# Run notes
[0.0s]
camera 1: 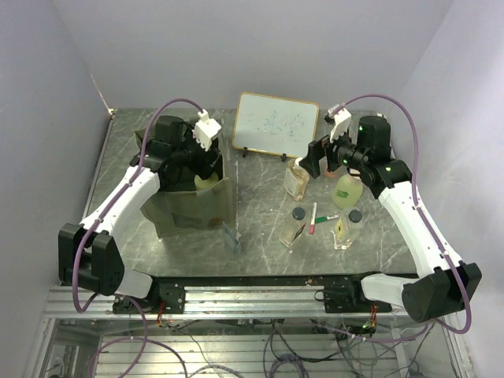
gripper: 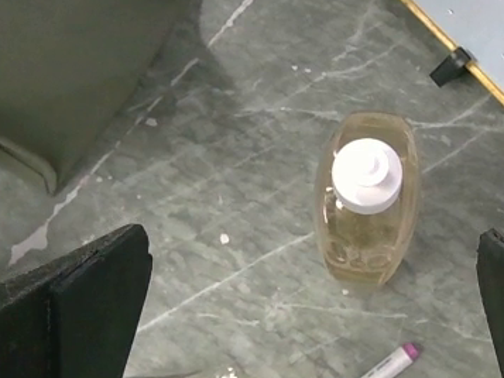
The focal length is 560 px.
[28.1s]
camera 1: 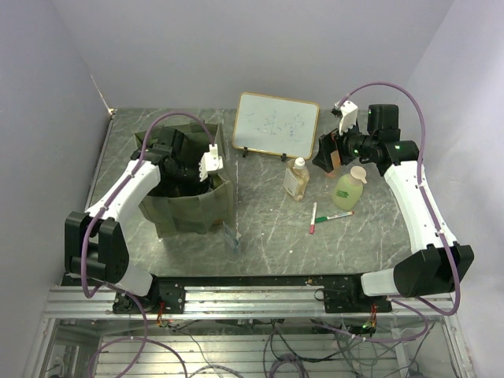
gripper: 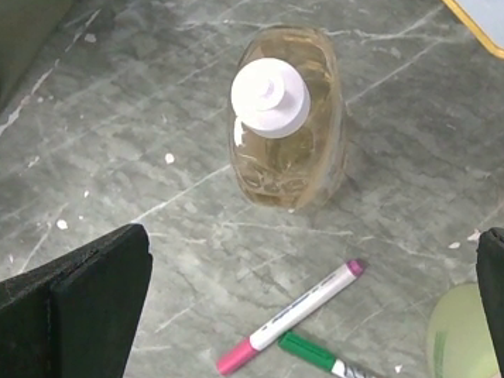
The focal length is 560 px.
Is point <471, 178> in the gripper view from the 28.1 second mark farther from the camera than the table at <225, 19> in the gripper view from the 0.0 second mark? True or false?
False
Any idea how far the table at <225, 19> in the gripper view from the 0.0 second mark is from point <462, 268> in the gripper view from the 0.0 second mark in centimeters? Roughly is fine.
27
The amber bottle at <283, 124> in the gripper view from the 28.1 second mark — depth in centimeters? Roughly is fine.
22
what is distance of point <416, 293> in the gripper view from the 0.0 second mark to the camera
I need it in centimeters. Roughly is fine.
39
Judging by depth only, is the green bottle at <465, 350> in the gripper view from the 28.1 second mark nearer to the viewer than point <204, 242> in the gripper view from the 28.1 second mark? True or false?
True
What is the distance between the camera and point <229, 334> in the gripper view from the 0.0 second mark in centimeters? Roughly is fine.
41
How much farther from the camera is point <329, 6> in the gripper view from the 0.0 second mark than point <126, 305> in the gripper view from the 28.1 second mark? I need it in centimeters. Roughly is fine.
31
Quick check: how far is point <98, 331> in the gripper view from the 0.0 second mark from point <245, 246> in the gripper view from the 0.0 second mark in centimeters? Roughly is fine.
30
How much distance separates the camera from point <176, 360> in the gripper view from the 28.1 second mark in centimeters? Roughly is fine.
41
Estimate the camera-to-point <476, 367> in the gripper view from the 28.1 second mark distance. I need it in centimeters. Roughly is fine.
25
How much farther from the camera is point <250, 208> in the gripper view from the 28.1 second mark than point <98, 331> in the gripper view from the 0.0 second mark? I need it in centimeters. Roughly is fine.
29
